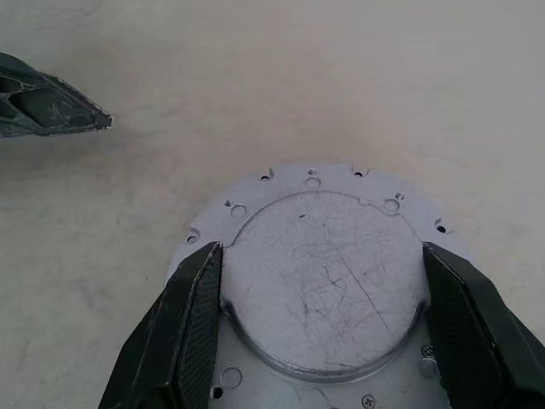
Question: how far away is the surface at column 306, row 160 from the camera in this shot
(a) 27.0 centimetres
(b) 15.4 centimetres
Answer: (b) 15.4 centimetres

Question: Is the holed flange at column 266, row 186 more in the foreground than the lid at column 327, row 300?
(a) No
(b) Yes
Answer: (a) No

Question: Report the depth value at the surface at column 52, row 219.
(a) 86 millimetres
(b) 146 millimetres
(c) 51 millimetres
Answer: (b) 146 millimetres

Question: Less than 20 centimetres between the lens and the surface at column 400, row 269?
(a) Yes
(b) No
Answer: (a) Yes

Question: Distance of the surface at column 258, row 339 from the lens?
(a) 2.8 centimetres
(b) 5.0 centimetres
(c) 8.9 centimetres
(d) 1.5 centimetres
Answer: (c) 8.9 centimetres

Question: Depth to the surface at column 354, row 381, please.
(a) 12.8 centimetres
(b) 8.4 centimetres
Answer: (b) 8.4 centimetres

